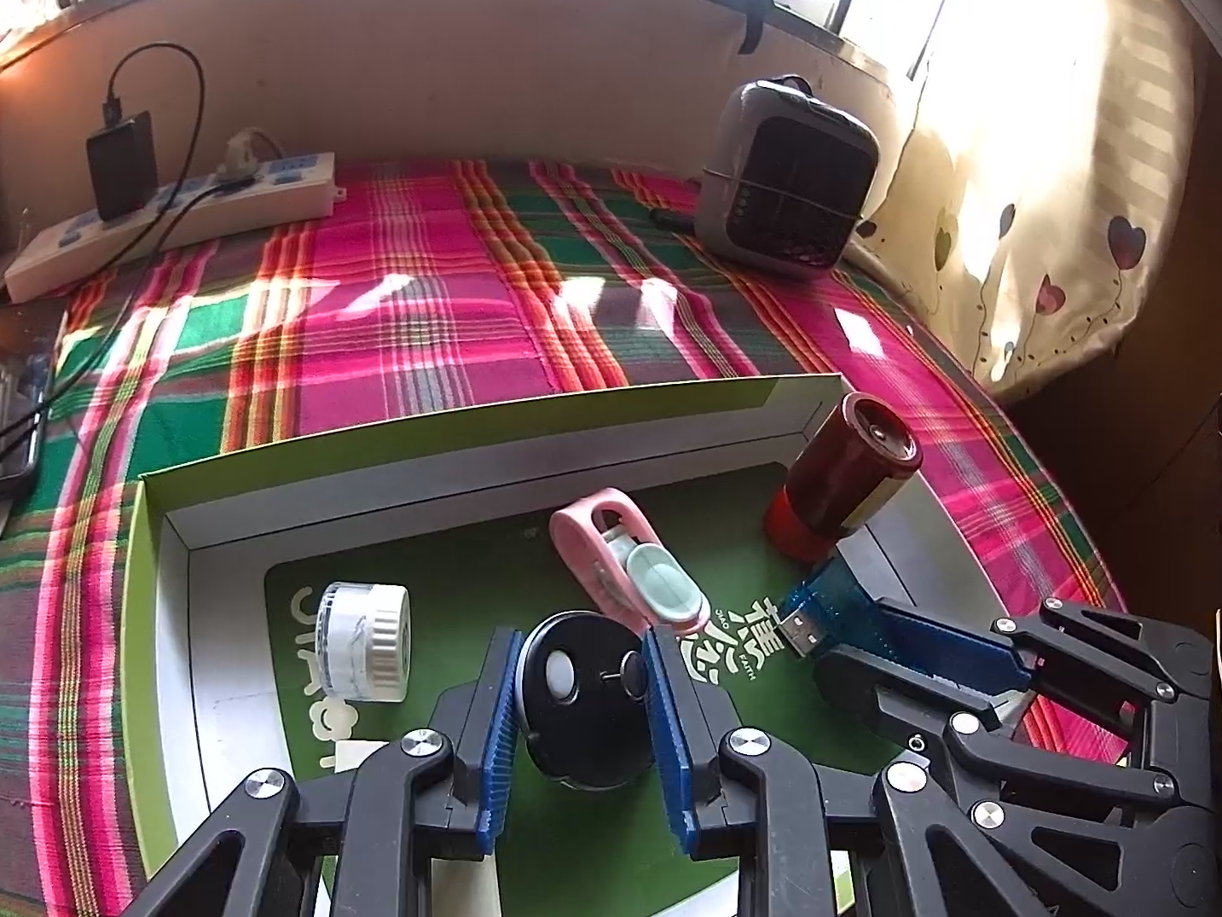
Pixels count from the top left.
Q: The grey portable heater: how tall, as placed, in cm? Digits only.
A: 12.6
